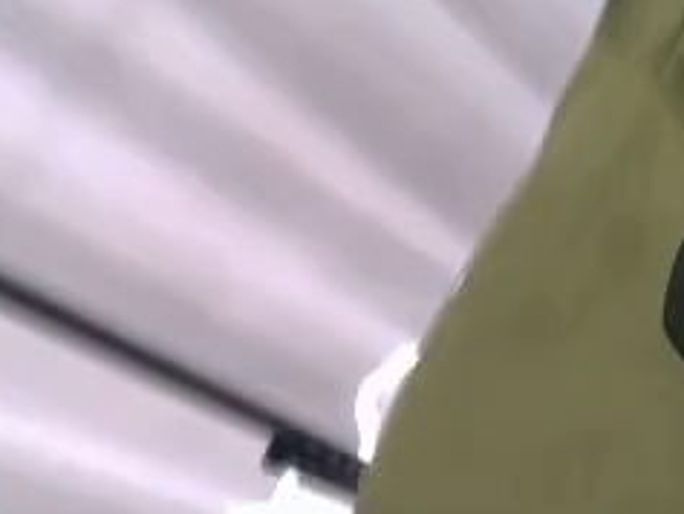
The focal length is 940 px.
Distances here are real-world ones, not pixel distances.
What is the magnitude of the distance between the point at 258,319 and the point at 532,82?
0.55 m

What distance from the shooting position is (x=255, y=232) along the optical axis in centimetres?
136.3

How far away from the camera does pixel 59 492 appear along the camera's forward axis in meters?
1.44

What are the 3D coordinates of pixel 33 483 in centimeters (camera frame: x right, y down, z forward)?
(-48.3, 35.6, 140.8)

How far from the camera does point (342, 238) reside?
4.737ft

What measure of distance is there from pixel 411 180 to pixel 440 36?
222 mm

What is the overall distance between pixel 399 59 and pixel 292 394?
1.914 feet

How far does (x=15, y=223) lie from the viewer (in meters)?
1.18

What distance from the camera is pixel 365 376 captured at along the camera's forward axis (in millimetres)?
1620

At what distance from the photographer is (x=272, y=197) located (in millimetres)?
1348

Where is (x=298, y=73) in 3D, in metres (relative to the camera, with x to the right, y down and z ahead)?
(-0.060, -0.244, 1.261)

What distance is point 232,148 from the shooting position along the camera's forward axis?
4.187ft

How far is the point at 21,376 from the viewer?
129.4cm

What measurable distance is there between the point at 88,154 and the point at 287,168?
29.0 centimetres

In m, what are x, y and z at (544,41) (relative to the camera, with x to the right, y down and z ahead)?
(0.291, -0.313, 1.417)

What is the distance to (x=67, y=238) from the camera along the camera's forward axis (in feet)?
4.03
